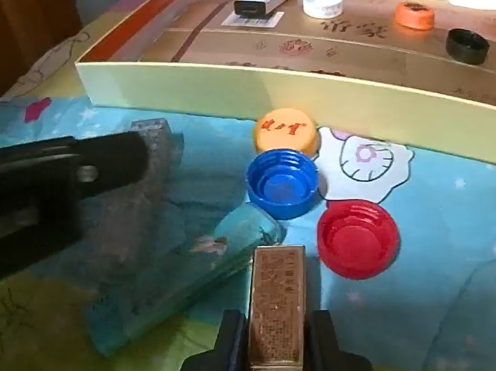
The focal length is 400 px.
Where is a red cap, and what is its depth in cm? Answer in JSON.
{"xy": [357, 235], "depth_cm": 15.1}
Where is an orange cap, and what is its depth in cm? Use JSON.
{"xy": [281, 127], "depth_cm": 17.9}
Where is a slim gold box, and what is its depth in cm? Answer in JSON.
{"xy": [278, 267], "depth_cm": 13.1}
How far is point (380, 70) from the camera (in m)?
0.225
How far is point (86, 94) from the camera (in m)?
0.234
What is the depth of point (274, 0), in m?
0.270
